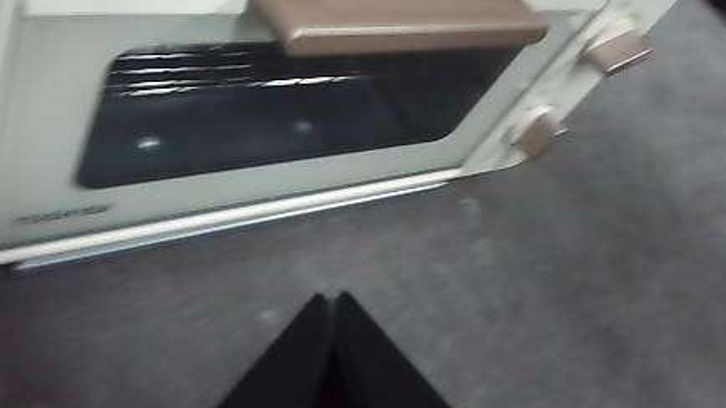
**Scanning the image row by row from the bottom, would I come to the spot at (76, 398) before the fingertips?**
Yes.

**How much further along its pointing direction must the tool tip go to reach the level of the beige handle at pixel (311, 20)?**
~14.8 cm.

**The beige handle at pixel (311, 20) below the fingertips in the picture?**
No.

